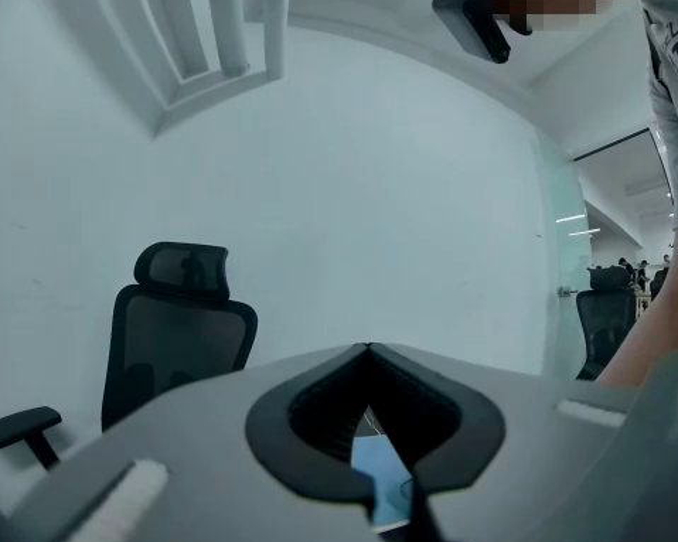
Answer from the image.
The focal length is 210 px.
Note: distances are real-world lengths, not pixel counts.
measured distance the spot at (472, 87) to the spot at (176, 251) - 2.06 m
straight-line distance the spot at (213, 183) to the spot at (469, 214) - 1.24 m
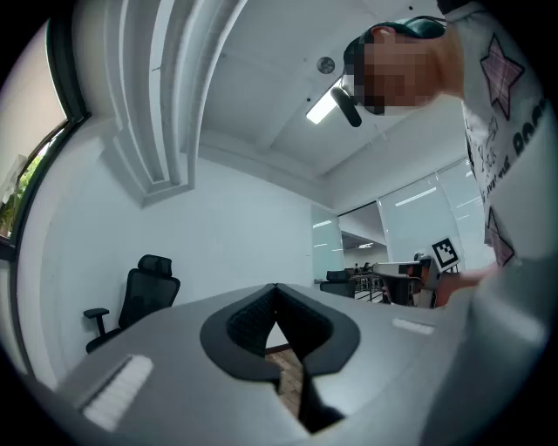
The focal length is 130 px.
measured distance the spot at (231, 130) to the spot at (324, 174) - 2.59 m
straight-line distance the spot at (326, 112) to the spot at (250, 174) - 1.39 m
